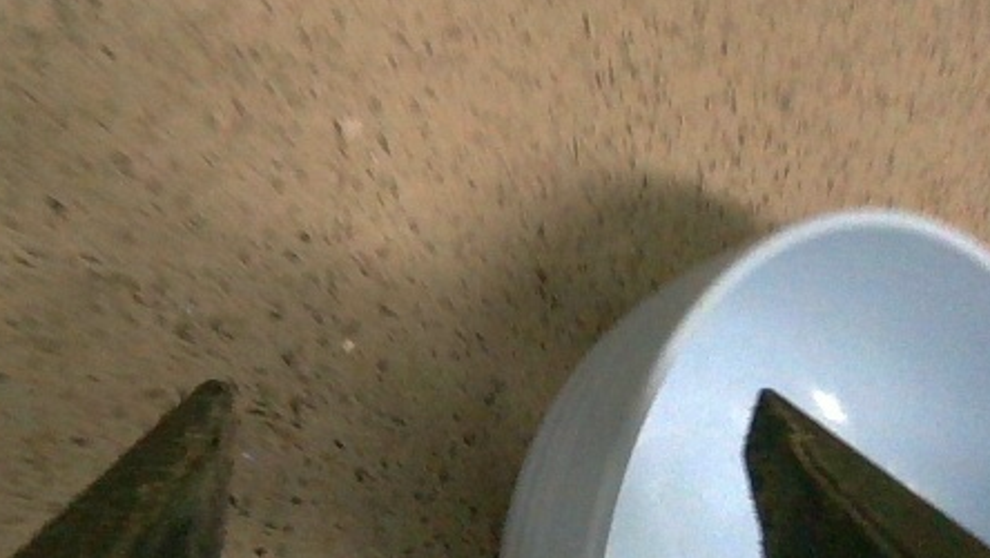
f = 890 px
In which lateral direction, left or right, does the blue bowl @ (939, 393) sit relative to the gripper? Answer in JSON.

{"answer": "right"}

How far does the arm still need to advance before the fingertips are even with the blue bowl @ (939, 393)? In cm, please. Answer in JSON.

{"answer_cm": 6.7}

